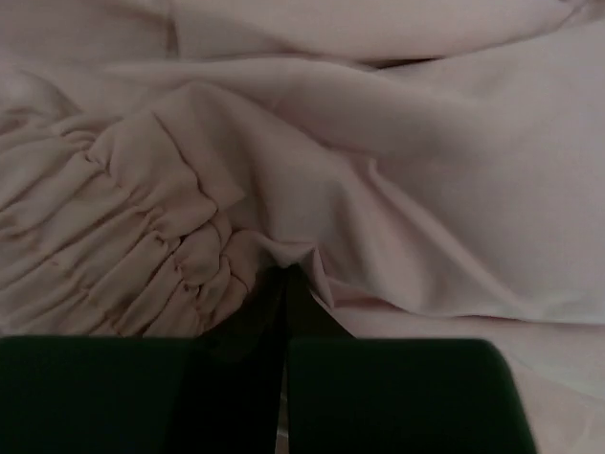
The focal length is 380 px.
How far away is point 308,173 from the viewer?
112mm

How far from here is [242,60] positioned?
105 millimetres

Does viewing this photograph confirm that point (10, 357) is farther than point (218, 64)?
No

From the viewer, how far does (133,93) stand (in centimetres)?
10.4

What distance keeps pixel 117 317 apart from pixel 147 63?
72 mm

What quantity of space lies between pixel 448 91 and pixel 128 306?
0.113 m

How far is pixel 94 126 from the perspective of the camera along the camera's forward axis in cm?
10.3

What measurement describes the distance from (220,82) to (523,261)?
11.4 cm

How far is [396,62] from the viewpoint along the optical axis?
0.116 m

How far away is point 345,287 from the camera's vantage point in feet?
0.418

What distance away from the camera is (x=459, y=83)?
0.114 m

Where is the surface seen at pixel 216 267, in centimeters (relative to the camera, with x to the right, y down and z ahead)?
(-2.6, 1.3, 11.5)

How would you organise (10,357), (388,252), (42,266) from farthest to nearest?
(388,252) > (42,266) > (10,357)

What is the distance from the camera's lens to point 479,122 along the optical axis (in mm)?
113

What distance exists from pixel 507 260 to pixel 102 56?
14.0 centimetres

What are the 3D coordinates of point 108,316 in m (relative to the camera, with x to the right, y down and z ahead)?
(-0.055, 0.025, 0.105)

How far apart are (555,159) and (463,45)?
47 mm

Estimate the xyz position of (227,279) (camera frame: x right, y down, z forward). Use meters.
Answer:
(-0.023, 0.016, 0.117)

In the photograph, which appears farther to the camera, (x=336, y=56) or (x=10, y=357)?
(x=336, y=56)

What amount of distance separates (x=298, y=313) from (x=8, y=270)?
75mm

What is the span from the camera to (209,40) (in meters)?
0.103

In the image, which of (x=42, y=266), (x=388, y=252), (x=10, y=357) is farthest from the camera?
(x=388, y=252)
